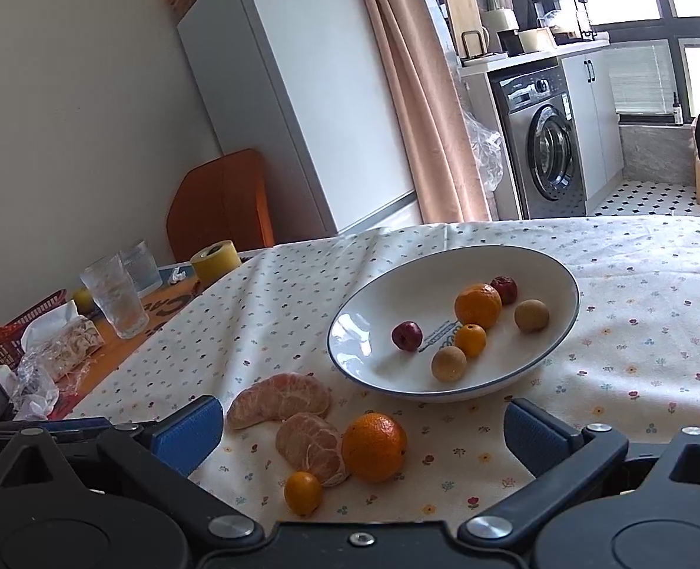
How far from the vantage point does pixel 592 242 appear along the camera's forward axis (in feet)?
1.412

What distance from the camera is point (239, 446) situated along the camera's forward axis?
0.331 metres

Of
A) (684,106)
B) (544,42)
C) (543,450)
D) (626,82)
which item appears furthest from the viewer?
(626,82)

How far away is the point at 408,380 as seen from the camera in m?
0.335

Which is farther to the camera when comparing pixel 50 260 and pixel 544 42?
pixel 544 42

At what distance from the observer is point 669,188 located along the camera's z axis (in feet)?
6.807

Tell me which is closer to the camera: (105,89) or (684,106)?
(105,89)

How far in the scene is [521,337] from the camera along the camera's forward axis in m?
0.328

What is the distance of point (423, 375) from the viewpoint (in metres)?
0.333

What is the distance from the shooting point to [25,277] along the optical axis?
1.134m

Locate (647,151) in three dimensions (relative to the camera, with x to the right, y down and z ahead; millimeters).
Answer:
(1841, -843, 2177)

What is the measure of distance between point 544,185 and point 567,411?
1.755 m

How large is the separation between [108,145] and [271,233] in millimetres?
667

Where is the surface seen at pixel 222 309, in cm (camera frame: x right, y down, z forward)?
(-17.6, 3.4, 59.1)

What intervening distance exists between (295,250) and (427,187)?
30.00 inches

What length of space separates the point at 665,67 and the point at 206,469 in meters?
2.947

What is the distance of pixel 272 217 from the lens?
1.404 metres

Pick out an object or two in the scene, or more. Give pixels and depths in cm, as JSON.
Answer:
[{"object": "whole orange", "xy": [374, 446], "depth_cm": 24.8}, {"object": "bowl", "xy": [570, 318], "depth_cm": 27.8}]
